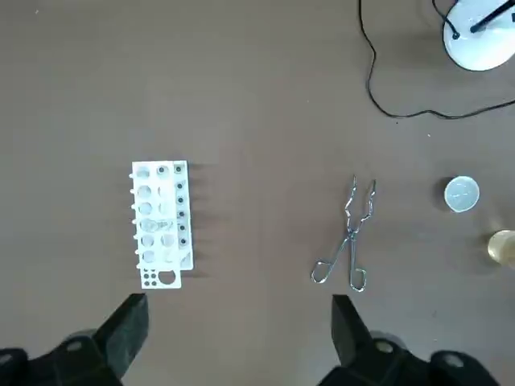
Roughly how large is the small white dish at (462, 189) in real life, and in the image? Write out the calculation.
Physical span: about 6.6 cm
Edge pixels: (449, 206), (474, 181)
Apparent span = sqrt((474 - 449)^2 + (206 - 181)^2) = 35 px
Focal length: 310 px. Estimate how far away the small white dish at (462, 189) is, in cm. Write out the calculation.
Distance = focal length * physical span / apparent span = 310 * 6.6 / 35 = 58.5 cm
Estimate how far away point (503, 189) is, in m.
0.60
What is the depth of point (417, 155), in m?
0.60
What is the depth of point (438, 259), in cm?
62.5
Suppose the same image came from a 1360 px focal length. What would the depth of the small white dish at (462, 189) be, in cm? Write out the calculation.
Distance = focal length * physical span / apparent span = 1360 * 6.6 / 35 = 256.5 cm
